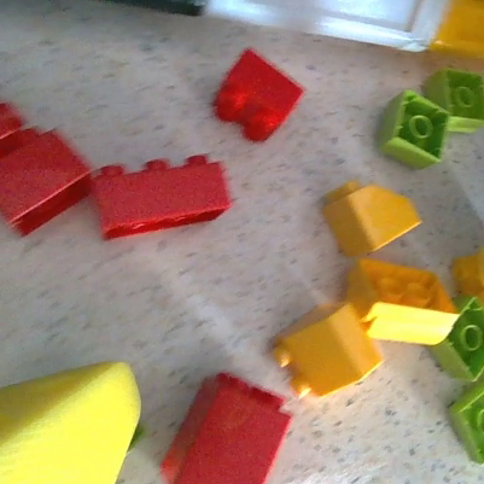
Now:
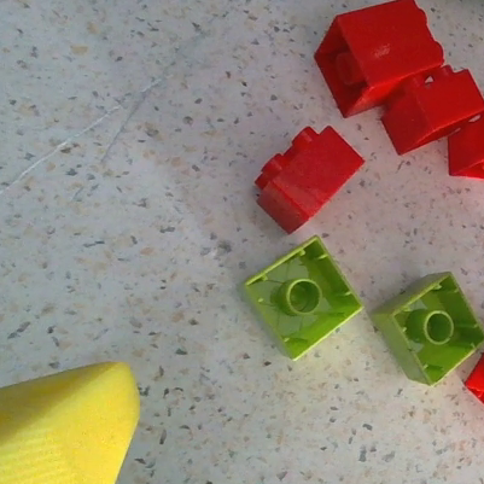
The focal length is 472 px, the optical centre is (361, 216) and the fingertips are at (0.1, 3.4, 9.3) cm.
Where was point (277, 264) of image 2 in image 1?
out of view
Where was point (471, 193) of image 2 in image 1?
[137, 252]
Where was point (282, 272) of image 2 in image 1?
out of view
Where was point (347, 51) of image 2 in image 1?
out of view
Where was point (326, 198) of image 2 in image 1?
out of view
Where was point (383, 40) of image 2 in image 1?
out of view
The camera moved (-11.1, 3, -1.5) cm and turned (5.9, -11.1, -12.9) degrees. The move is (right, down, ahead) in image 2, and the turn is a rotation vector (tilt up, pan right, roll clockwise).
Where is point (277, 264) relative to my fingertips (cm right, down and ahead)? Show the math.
In image 1: out of view, so can't triangulate
Depth ~ 16.1 cm
Right of the camera = (x - centre x) * depth / focal length = (277 - 361) * 16.1 / 472 = -2.9 cm
Down from the camera = (y - centre y) * depth / focal length = (264 - 216) * 16.1 / 472 = 1.6 cm
Offset = (right, down, depth) - fingertips = (-2.9, 1.6, 16.1) - (0.1, 3.4, 9.3) = (-3.0, -1.8, 6.8) cm
Between the fingers? no
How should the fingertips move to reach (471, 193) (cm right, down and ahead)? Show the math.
In image 1: (137, 252)
Lens distortion: small
With the camera's turn undone = (137, 252) rotated by (-5.9, 11.1, 12.9) degrees = (232, 259)
Shift in x = 232 - 471 = -239 px
Pixels from centre = 232 - 361 = -129 px
Depth = (focal length * move right - pixels from centre * move ahead) / shift = (472 * (-11.1) - (-129) * (-1.5)) / (-239) = (-5239.2 - 193.5) / (-239) = -5432.7 / (-239) = 22.7 cm
Right of the camera = (x - centre x) * depth / focal length = (471 - 361) * 22.7 / 472 = 5.3 cm
Down from the camera = (y - centre y) * depth / focal length = (193 - 216) * 22.7 / 472 = -1.1 cm
Offset = (right, down, depth) - fingertips = (5.3, -1.1, 22.7) - (0.1, 3.4, 9.3) = (5.2, -4.5, 13.4) cm
Between the fingers? no
